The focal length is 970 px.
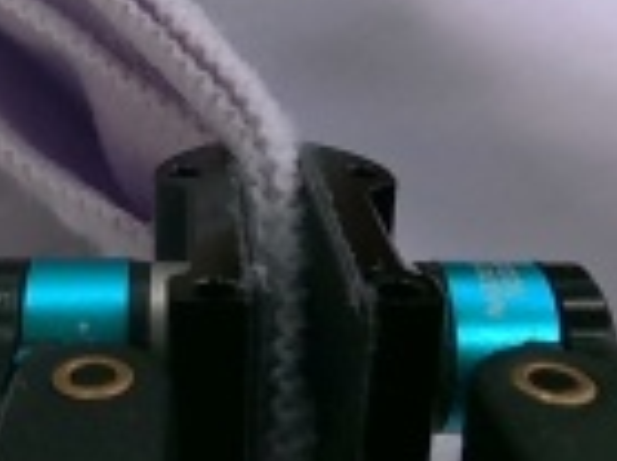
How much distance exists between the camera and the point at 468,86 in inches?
11.24

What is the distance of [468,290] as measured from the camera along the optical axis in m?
0.084

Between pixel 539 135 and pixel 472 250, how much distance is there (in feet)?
0.213

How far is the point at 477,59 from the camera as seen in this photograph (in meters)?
0.298

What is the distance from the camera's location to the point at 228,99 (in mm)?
110

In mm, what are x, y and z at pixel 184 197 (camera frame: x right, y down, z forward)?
(-12, -3, 93)

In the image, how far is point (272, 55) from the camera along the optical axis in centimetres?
24.8

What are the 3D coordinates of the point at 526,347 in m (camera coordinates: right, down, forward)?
(0.016, 0.009, 0.078)

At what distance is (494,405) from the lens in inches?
2.81

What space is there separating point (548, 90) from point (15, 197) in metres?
0.186

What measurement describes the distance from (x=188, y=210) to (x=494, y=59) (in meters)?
0.229

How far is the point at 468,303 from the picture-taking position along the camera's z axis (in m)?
0.083

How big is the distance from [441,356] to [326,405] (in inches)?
0.55

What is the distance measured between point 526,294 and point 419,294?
10 mm

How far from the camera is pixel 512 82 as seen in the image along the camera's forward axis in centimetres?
29.9

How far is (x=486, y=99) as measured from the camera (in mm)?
285

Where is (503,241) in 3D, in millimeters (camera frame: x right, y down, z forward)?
(47, 2, 245)
